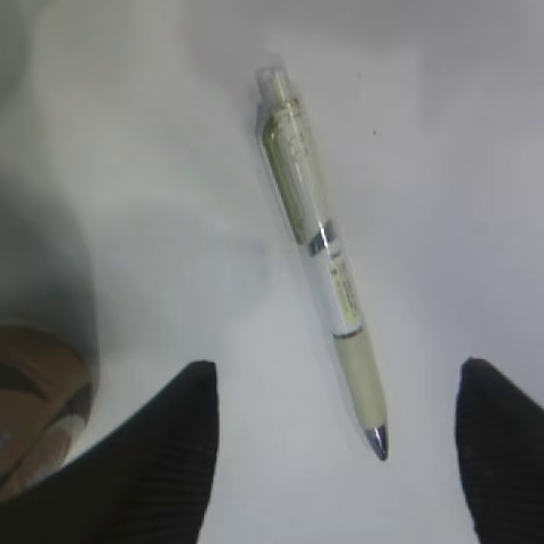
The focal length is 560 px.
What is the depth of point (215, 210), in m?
0.197
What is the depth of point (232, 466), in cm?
21.8
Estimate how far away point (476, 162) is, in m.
0.197
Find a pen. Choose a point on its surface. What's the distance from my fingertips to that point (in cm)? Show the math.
Where the fingertips would meet: pixel (338, 400), depth ~ 12.0 cm
Pen: pixel (286, 136), depth ~ 18.6 cm
Ahead = object depth - fingertip depth = 18.6 - 12.0 = 6.6 cm
Right of the fingertips ~ -1.6 cm
Down from the fingertips ~ -7.1 cm
Distance = sqrt(ahead**2 + right**2 + down**2) = sqrt(6.6**2 + (-1.6)**2 + (-7.1)**2) = 9.8 cm
